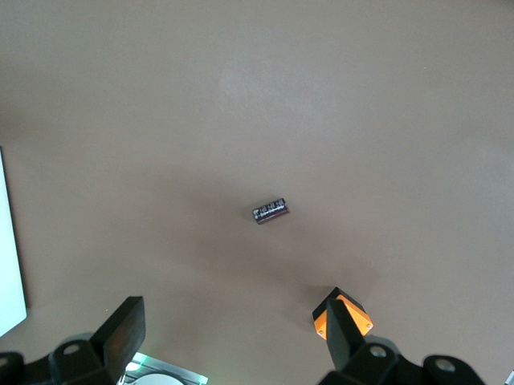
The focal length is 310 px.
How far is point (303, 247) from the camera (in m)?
0.599
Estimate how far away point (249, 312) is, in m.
0.628
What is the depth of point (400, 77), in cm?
53.8
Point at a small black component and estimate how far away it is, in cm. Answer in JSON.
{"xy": [275, 208], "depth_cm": 56.3}
